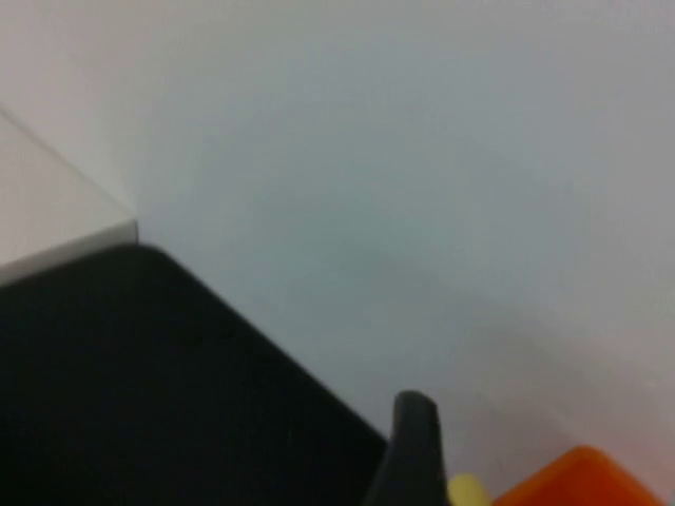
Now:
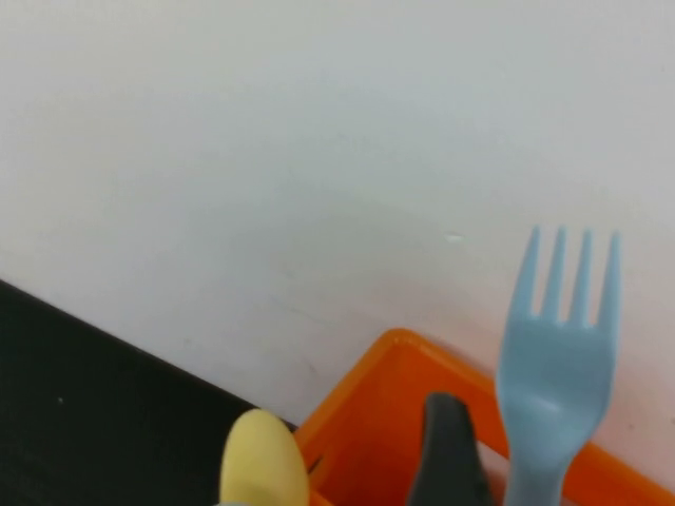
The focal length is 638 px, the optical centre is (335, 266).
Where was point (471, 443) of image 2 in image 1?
on the gripper
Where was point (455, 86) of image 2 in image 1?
out of view
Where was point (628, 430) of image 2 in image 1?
out of view
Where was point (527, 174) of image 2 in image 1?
out of view
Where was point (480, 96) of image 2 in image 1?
out of view
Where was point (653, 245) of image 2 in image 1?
out of view
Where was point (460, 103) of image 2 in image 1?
out of view
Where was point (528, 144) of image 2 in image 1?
out of view
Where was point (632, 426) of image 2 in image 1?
out of view
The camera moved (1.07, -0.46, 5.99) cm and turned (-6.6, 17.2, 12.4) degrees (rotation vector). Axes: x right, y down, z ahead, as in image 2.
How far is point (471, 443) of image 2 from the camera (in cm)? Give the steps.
Match in image 1: it moves with the camera, so can't triangulate
Depth ≈ 9.3 cm
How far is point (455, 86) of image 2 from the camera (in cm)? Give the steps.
Match in image 1: out of view, so can't triangulate
Depth ≈ 21.8 cm
